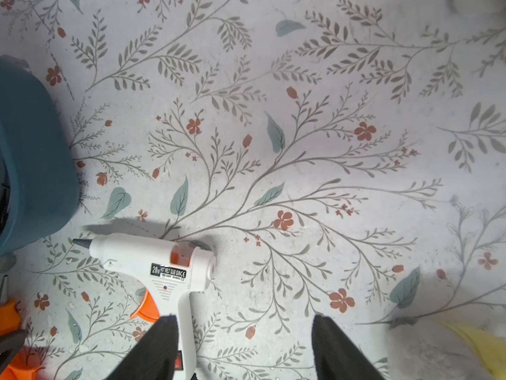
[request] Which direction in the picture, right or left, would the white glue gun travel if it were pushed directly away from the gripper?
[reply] Left.
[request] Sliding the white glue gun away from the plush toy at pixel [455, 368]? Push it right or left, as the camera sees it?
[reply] Left.
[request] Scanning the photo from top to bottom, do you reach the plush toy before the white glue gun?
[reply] No.
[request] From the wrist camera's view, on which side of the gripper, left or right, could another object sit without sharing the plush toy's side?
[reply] Left.
